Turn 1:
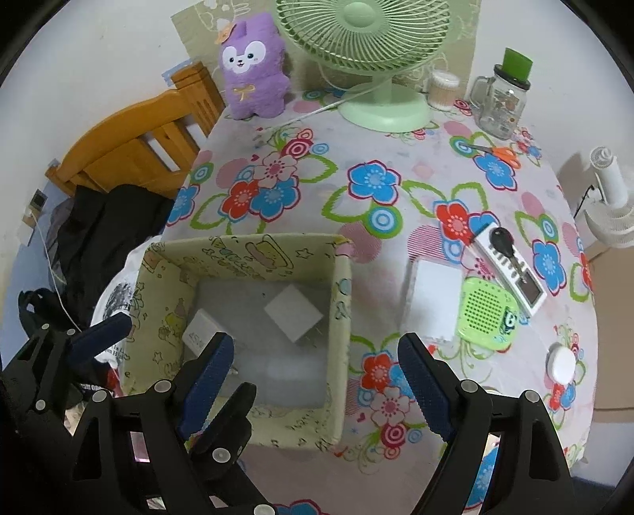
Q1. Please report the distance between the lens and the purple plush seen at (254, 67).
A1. 0.307 m

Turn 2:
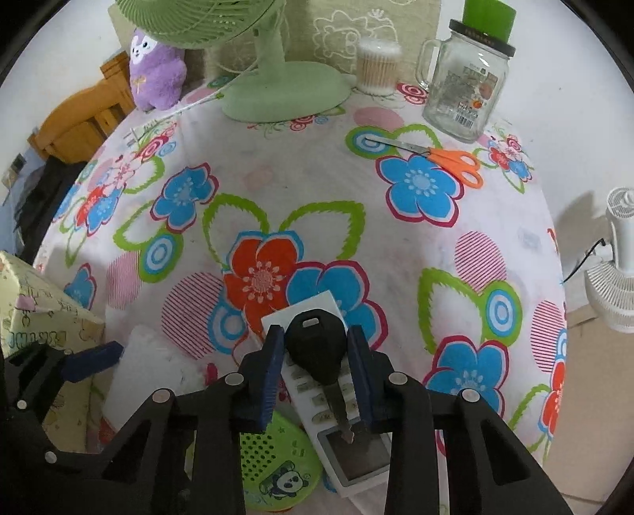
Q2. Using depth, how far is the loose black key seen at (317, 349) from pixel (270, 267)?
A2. 0.073 m

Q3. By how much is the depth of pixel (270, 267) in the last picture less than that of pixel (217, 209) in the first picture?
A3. 0.166 m

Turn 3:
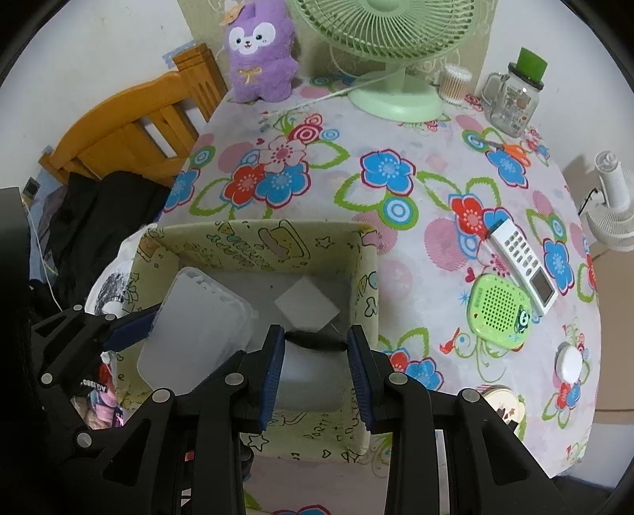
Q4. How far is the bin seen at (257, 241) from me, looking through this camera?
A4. 0.182 m

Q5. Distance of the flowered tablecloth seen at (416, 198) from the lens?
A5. 0.269 m

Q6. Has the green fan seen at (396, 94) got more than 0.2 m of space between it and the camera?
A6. Yes

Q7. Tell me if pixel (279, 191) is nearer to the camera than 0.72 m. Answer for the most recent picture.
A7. Yes

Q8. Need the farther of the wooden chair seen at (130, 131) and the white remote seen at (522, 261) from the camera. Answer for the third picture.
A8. The wooden chair

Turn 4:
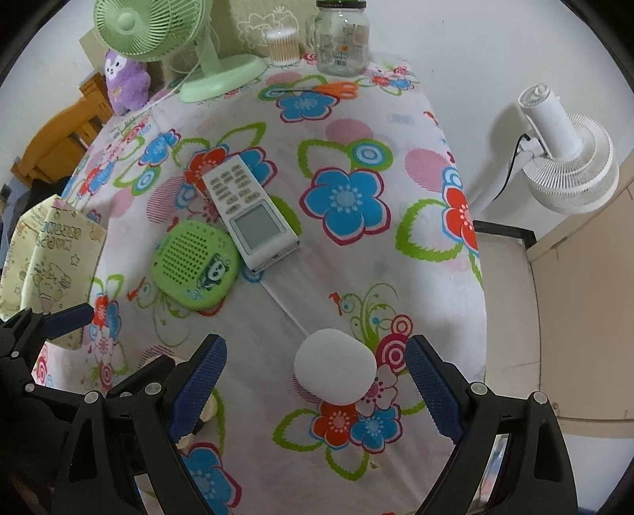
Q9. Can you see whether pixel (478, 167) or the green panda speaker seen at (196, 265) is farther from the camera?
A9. Pixel (478, 167)

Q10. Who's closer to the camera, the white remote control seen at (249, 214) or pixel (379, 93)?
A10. The white remote control seen at (249, 214)

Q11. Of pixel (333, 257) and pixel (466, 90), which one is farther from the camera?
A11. Pixel (466, 90)

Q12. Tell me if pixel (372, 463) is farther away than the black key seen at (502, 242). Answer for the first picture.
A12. No

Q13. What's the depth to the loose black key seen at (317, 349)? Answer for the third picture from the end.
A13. 0.117 m

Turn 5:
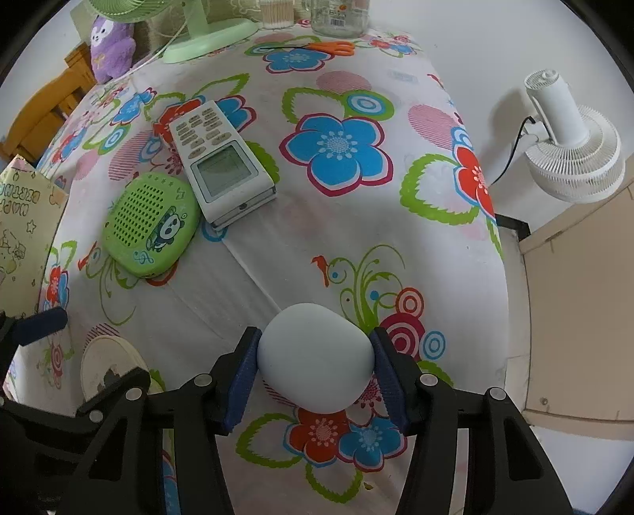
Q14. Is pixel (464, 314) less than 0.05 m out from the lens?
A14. No

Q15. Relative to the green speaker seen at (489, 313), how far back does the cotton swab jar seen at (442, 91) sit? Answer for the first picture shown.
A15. 0.102 m

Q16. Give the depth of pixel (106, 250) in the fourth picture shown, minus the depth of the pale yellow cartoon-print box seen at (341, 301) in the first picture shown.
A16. 0.058 m

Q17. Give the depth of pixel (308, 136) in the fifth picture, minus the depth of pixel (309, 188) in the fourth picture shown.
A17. -0.056 m

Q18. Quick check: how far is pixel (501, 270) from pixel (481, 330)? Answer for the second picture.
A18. 0.057 m

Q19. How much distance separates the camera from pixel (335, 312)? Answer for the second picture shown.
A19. 0.134 m

